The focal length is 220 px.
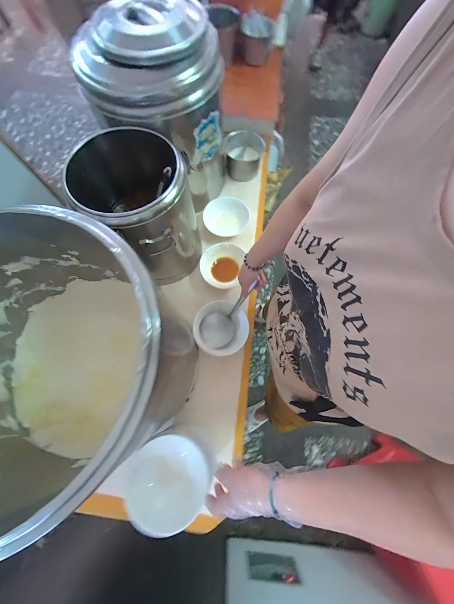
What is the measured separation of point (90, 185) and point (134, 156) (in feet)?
0.456

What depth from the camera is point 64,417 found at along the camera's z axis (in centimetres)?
48.9

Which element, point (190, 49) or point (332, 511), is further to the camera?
point (190, 49)

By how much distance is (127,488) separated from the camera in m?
0.461

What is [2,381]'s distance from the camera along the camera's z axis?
48.5cm

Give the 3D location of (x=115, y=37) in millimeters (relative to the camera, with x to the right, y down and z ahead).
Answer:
(-247, -589, 496)

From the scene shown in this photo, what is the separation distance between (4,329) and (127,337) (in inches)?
10.06

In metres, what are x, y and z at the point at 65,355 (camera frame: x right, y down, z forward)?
(-0.380, 0.127, 0.524)

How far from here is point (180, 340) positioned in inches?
27.15

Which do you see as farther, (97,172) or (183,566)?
(183,566)

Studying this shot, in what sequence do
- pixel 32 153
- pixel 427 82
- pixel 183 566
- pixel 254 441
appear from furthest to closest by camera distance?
pixel 32 153 > pixel 254 441 > pixel 183 566 > pixel 427 82

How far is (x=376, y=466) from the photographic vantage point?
0.985 ft

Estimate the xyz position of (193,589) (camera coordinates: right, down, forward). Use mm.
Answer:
(-113, 965, 746)

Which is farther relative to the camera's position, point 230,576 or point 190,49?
point 230,576

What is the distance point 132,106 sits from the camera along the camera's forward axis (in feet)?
1.715

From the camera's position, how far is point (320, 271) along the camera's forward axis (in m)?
0.239

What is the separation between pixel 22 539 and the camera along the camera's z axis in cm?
22.4

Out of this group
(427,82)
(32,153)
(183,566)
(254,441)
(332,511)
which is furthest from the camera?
(32,153)

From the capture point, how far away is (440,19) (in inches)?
6.01

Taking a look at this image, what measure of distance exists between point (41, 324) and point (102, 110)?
547 millimetres

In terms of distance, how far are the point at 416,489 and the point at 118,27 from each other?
0.970 metres

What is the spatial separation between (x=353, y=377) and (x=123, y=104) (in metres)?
0.715

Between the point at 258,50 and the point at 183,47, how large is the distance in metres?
0.708
